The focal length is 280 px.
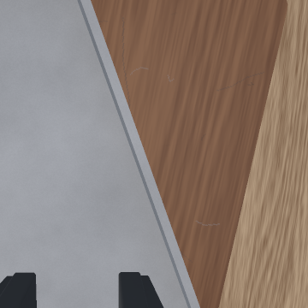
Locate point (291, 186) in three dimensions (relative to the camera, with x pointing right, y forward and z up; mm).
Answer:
(86, 196, -21)

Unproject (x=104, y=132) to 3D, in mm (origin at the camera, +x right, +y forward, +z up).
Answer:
(-31, 167, 13)

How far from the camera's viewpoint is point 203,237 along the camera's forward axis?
18.7 cm

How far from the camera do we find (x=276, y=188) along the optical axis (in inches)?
7.64

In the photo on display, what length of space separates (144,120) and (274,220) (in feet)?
0.348

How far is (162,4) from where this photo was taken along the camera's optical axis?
0.170 meters

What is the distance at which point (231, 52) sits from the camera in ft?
0.591

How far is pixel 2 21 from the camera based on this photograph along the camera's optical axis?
0.151 m

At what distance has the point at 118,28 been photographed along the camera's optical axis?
167 millimetres

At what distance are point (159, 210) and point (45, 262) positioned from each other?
81 mm

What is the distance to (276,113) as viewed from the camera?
0.622ft

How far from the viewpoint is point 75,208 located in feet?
0.551

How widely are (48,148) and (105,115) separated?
4.0 cm

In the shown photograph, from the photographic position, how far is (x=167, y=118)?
17.7cm

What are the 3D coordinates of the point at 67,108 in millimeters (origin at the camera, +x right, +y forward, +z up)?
(-52, 162, 27)
